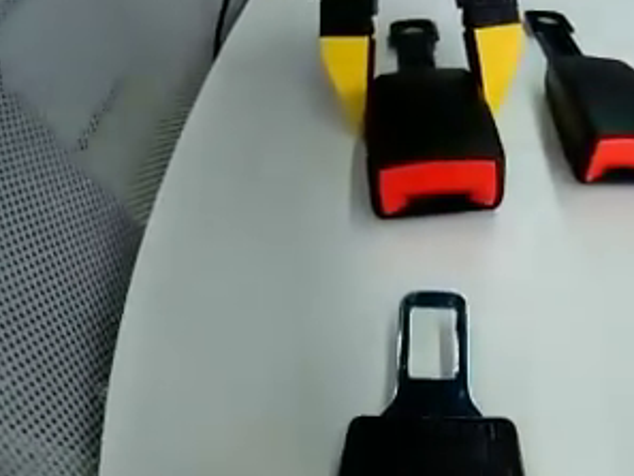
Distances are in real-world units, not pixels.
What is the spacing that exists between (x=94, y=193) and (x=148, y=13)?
14.2 cm

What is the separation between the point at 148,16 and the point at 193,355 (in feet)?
0.778

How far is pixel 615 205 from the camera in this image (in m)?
0.162

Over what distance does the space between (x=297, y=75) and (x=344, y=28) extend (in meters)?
0.084

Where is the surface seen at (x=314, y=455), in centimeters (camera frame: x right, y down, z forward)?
(-0.3, 6.7, 13.1)

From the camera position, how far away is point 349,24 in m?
0.176

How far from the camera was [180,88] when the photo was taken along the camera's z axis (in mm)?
290

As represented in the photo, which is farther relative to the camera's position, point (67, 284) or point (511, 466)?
point (67, 284)

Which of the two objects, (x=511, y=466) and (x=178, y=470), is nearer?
(x=511, y=466)

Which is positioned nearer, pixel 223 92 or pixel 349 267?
pixel 349 267

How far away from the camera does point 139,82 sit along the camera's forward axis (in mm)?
264

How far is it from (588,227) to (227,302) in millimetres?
146

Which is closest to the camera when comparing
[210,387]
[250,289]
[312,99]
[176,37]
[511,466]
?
[511,466]

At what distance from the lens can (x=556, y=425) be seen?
0.388ft

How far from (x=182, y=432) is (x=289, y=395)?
0.042 m

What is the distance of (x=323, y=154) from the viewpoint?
8.29 inches

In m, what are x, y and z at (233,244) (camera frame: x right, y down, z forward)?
(-0.035, 0.002, 0.189)

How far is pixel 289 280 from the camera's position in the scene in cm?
17.3

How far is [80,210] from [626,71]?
10.59 inches

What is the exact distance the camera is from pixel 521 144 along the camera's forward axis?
0.628 ft

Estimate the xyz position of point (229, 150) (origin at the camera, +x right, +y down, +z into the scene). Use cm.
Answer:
(-4.5, -4.5, 22.8)

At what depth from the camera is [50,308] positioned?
0.559 feet

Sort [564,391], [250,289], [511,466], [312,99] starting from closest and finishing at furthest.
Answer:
[511,466] < [564,391] < [250,289] < [312,99]
